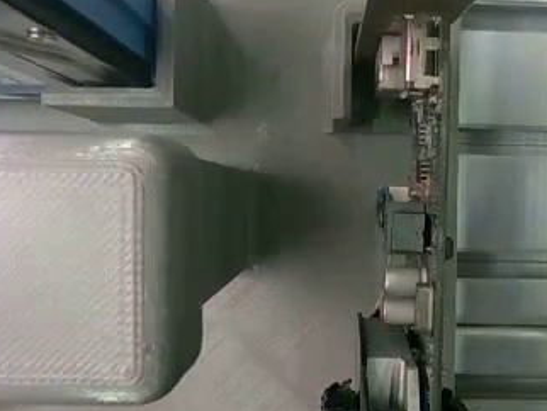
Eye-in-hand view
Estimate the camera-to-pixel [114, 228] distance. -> 7.0 cm
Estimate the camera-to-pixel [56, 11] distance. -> 12.4 cm
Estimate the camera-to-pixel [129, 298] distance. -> 7.0 cm
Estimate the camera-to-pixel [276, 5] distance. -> 20.9 cm
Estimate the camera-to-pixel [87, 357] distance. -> 7.0 cm
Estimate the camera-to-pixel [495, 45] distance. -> 20.8 cm
